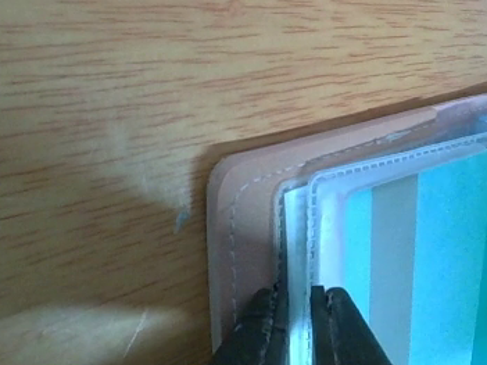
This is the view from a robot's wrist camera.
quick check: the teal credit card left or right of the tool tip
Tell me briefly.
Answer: Right!
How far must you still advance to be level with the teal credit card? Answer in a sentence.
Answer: I'd say 24 millimetres.
